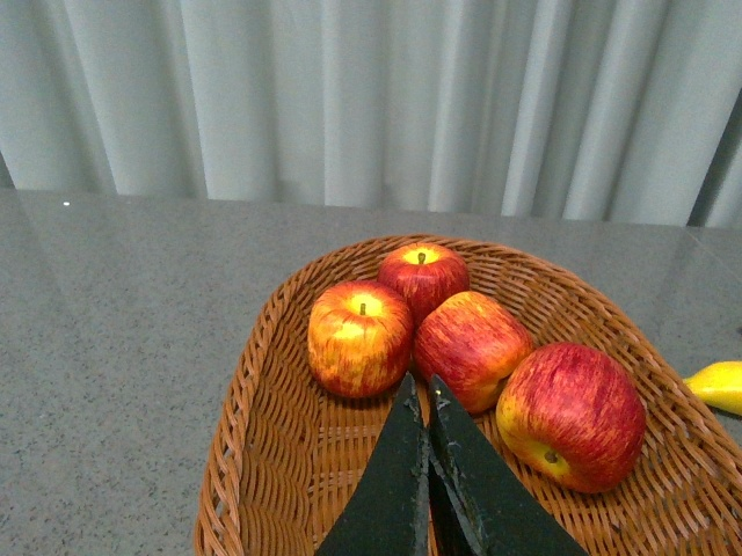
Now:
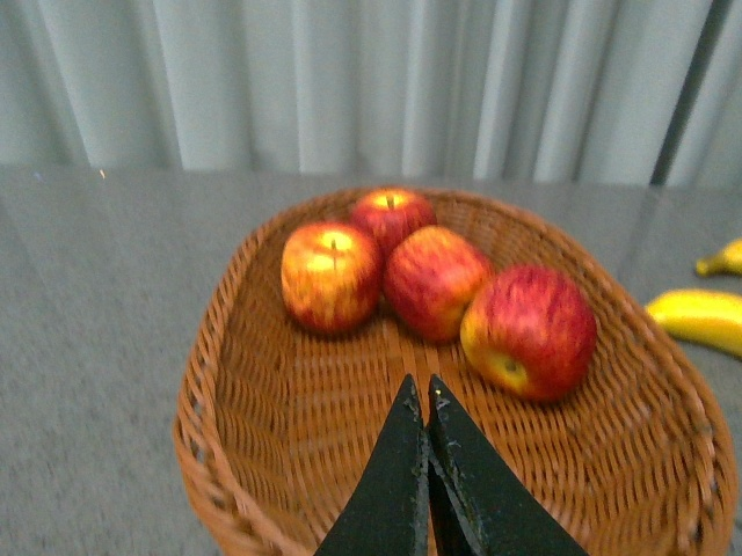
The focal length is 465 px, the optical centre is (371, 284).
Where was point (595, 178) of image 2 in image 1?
[629, 217]
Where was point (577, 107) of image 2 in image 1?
[613, 144]
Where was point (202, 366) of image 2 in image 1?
[226, 456]
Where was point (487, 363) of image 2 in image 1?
[525, 449]
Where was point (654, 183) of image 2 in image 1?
[692, 224]
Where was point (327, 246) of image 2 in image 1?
[356, 311]
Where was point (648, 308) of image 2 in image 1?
[695, 383]
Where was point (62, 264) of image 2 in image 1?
[86, 305]
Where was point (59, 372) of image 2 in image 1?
[79, 431]
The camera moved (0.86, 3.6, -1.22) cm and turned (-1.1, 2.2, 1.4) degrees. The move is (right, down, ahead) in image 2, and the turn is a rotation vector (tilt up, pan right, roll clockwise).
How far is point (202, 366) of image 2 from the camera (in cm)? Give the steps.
Match in image 1: (226, 456)
Lens distortion: small
With the camera's turn undone = (226, 456) rotated by (1.1, -2.2, -1.4) degrees = (211, 452)
Disparity in y = 452 - 366 = 86 px
Pixels from centre = 452 - 284 = 168 px
Depth = (focal length × move down - pixels from centre × move ahead) / disparity = (465 × 3.6 - 168 × (-1.22)) / 86 = (1674 - (-204.96)) / 86 = 1878.96 / 86 = 21.8 cm
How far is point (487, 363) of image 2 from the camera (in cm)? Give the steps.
Match in image 1: (525, 449)
Lens distortion: small
With the camera's turn undone = (525, 449) rotated by (1.1, -2.2, -1.4) degrees = (508, 434)
Disparity in y = 434 - 363 = 71 px
Pixels from centre = 434 - 284 = 150 px
Depth = (focal length × move down - pixels from centre × move ahead) / disparity = (465 × 3.6 - 150 × (-1.22)) / 71 = (1674 - (-183)) / 71 = 1857 / 71 = 26.2 cm
